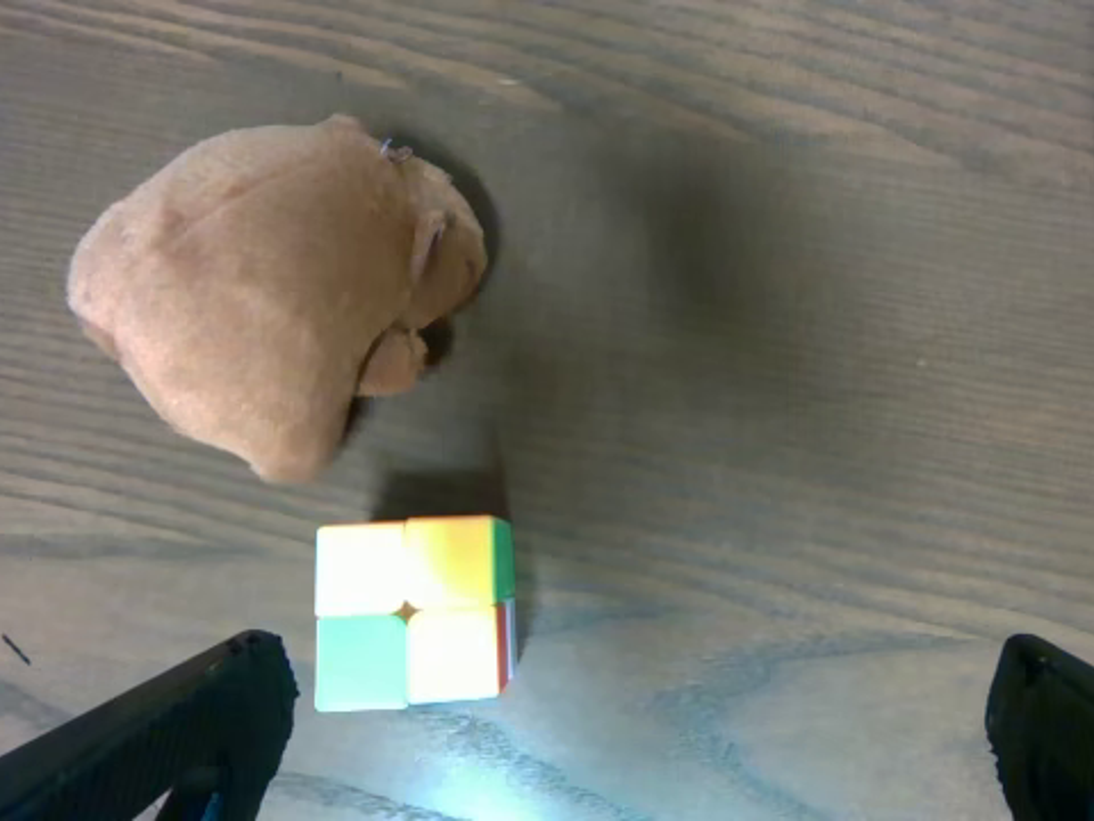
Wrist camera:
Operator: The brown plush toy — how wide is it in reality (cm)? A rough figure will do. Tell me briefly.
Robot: About 10 cm across.
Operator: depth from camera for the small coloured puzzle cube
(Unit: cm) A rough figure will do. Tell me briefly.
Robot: Approximately 20 cm.
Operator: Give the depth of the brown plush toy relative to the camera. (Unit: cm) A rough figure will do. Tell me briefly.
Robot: About 19 cm from the camera.
